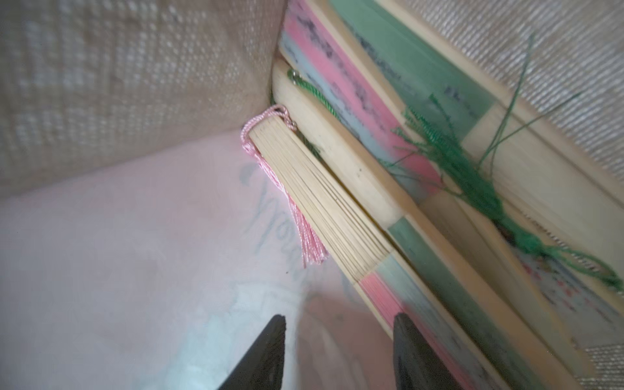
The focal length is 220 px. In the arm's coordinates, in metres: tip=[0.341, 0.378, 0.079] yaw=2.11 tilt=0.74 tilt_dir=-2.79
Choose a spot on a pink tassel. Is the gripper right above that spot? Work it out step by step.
Pink tassel: pixel (313, 248)
Spot straight below the gripper: (308, 308)
Gap right in the picture: about 0.002 m
Gap up in the picture: about 0.030 m
Picture right, in the arm's axes = (cos(yaw), sin(yaw)) = (cos(2.11), sin(2.11)) = (-0.513, 0.858)
Picture up, in the arm's axes = (-sin(yaw), cos(yaw)) = (-0.858, -0.513)
Move = gap right * picture right + gap up * picture up = 0.002 * (-0.513, 0.858) + 0.030 * (-0.858, -0.513) = (-0.027, -0.014) m
Goal = tip + move = (0.341, 0.378) + (-0.027, -0.014) = (0.314, 0.364) m
Distance to move = sqrt((-0.027)^2 + (-0.014)^2) = 0.030 m
Lined up (within 0.02 m)? 0.030 >= 0.02, so no
